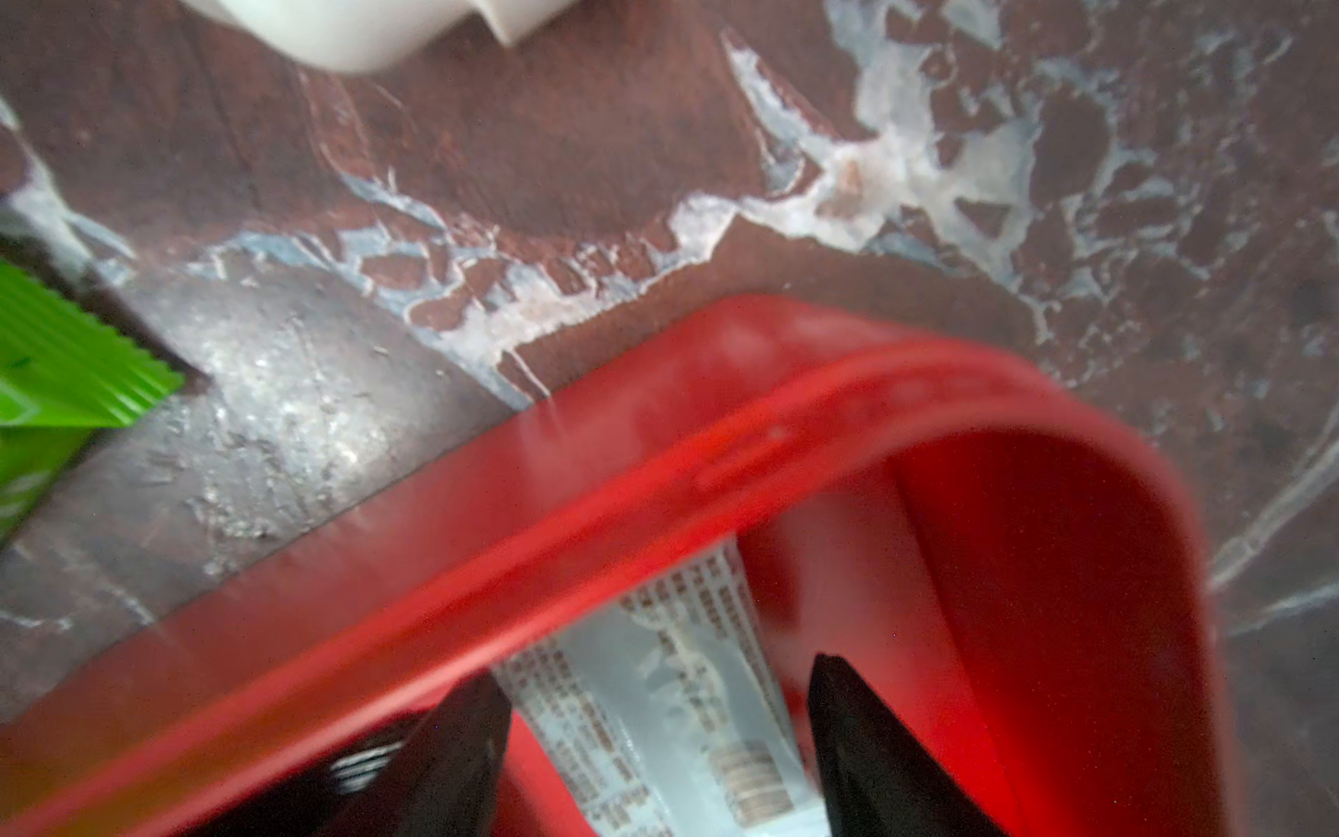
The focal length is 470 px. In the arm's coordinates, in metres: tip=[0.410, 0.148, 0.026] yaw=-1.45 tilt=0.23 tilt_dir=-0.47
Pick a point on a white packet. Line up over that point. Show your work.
White packet: at (687, 688)
Going straight down, the gripper lands at: (660, 680)
Gap right in the picture ≈ 0.004 m
Gap up in the picture ≈ 0.006 m
Picture right, in the arm's axes = (cos(yaw), sin(yaw)) = (cos(-1.45), sin(-1.45)) = (0.121, -0.993)
Picture up, in the arm's axes = (-sin(yaw), cos(yaw)) = (0.993, 0.121)
Move = gap right * picture right + gap up * picture up = 0.004 * (0.121, -0.993) + 0.006 * (0.993, 0.121) = (0.006, -0.003) m
Goal = tip + move = (0.410, 0.148) + (0.006, -0.003) = (0.416, 0.145) m
Length of the move = sqrt(0.006^2 + (-0.003)^2) = 0.007 m
Lined up to begin with (within 0.02 m)? 0.007 < 0.02, so yes
